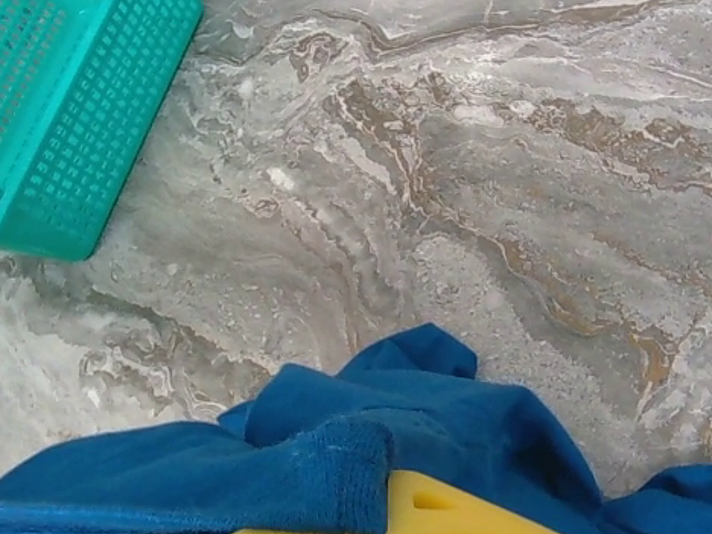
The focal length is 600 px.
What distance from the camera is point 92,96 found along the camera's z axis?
0.480m

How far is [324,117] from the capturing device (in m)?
0.470

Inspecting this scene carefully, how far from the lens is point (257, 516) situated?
3.01 inches

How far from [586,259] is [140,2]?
16.23 inches

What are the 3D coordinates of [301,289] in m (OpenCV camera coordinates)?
(-0.038, 0.016, 0.418)

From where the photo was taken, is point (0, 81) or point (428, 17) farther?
point (0, 81)

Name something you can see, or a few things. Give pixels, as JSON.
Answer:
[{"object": "t-shirt", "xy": [329, 470]}]

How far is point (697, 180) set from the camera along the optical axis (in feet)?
1.079

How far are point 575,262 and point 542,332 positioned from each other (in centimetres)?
4.6

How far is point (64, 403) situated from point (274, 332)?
197mm

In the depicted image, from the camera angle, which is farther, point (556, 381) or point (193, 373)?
point (193, 373)

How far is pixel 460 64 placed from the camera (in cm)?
43.2

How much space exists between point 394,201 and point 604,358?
173mm

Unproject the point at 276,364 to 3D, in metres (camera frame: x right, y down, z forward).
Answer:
(-0.054, 0.066, 0.404)

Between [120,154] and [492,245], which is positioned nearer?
[492,245]

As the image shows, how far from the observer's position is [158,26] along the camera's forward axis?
0.529 m

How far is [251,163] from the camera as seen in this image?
0.485m

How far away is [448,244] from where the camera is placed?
1.253ft
